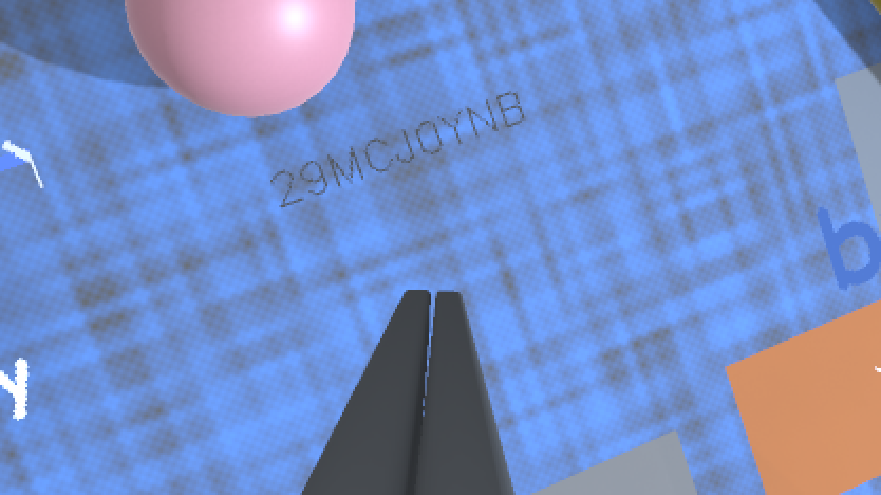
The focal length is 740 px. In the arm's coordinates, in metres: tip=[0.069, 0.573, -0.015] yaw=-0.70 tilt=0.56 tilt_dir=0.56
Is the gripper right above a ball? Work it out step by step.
Ball: pixel (239, 1)
Spot straight below the gripper: (386, 260)
Gap right in the picture: about -0.027 m
Gap up in the picture: about 0.043 m
Picture right, in the arm's axes = (cos(yaw), sin(yaw)) = (cos(-0.70), sin(-0.70)) = (0.765, -0.644)
Picture up, in the arm's axes = (-sin(yaw), cos(yaw)) = (0.644, 0.765)
Move = gap right * picture right + gap up * picture up = -0.027 * (0.765, -0.644) + 0.043 * (0.644, 0.765) = (0.007, 0.050) m
Target = tip + move = (0.069, 0.573) + (0.007, 0.050) = (0.076, 0.623) m
Length of the move = sqrt(0.007^2 + 0.050^2) = 0.050 m
Lined up (within 0.02 m)? 0.050 >= 0.02, so no
